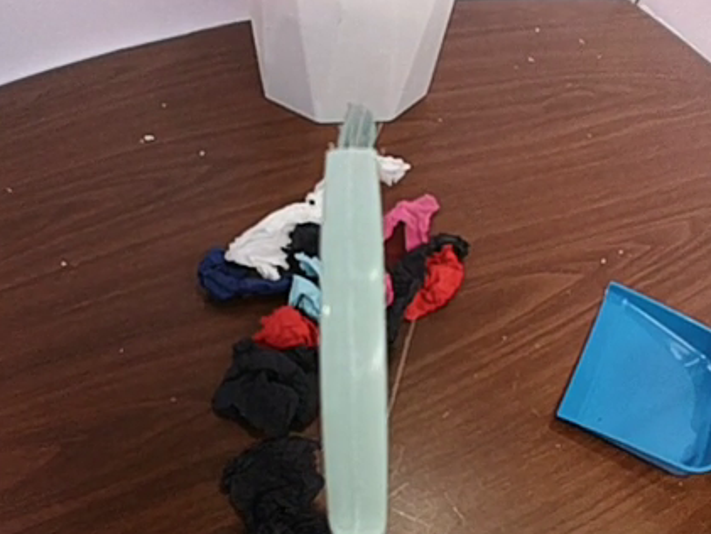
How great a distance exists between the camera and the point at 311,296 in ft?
1.099

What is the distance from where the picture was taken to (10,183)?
0.416 metres

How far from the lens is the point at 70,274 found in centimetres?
36.2

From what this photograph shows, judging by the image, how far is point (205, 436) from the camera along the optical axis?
29.9 cm

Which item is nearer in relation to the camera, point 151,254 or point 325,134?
point 151,254

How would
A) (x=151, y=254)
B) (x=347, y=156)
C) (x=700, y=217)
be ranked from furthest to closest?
(x=700, y=217)
(x=151, y=254)
(x=347, y=156)

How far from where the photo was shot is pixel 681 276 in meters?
0.404

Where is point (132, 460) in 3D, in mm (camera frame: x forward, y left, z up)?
(286, 124, -106)

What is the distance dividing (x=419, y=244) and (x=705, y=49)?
677 millimetres

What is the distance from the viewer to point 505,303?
37.4 centimetres

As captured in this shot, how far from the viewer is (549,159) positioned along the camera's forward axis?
478mm

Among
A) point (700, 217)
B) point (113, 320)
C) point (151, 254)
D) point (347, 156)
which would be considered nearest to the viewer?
point (347, 156)

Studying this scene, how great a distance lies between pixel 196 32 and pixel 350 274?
1.908 ft

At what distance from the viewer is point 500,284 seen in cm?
38.4

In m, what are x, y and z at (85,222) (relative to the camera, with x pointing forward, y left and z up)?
(0.393, 0.202, 0.036)

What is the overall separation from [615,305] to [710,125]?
1.139ft

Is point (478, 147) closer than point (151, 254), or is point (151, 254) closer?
point (151, 254)

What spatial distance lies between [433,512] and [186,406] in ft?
0.495

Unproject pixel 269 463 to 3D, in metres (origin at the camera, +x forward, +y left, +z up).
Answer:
(0.280, 0.045, -0.101)

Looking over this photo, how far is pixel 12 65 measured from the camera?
0.518 meters

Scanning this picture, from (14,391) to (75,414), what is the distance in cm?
4.8

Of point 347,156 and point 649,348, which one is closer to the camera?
point 347,156

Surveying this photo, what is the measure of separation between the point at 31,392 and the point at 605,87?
2.024 feet
